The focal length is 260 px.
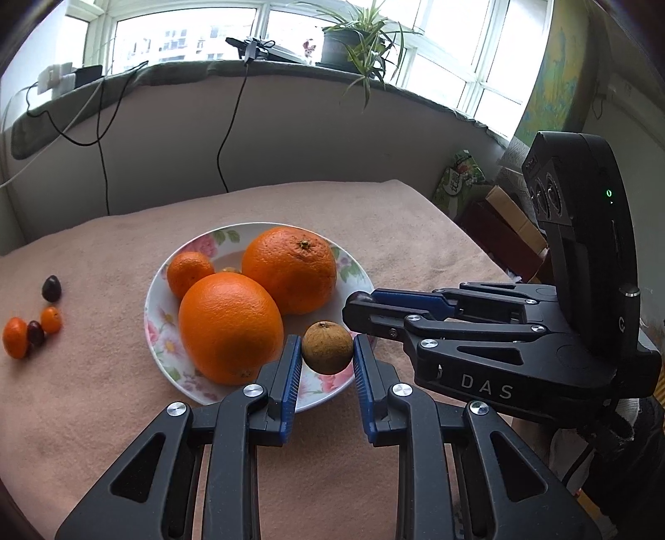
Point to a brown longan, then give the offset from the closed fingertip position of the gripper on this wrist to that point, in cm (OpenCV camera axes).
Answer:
[327, 347], offset (0.0, -0.4, -2.2)

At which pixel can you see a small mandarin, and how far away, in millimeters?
[189, 272], 163 millimeters

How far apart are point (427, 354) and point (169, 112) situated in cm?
47.0

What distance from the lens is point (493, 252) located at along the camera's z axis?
28.13 inches

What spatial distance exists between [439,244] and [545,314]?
0.868ft

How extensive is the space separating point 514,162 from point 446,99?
99.9cm

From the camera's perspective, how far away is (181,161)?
0.36 metres

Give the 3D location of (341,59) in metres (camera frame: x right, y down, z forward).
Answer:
(0.029, -0.474, 0.407)

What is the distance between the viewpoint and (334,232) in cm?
30.8

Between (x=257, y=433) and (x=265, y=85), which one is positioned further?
(x=265, y=85)

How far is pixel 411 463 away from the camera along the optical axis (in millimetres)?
49

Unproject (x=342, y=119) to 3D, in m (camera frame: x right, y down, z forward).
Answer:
(0.031, -0.331, 0.467)

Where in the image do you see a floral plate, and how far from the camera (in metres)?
(358,270), 0.221 metres

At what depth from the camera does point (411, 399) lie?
0.07 m

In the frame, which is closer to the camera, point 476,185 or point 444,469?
point 444,469

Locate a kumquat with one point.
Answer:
(51, 320)

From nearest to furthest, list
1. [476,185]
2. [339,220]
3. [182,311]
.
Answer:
[182,311] < [339,220] < [476,185]

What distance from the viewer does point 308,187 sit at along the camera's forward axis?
378mm

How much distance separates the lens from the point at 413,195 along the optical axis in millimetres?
440

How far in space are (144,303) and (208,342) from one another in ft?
0.40

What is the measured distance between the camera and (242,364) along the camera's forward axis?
0.12 m
